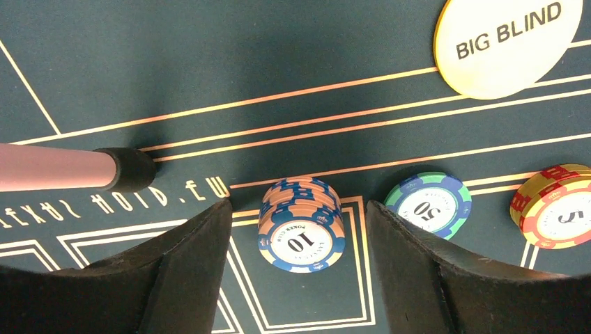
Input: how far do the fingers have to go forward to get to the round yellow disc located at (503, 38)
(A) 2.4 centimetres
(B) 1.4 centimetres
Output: A
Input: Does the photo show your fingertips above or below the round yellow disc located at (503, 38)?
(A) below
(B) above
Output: A
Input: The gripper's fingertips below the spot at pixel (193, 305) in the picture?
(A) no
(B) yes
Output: A
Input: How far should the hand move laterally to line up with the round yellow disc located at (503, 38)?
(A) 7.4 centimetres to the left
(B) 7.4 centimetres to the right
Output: B
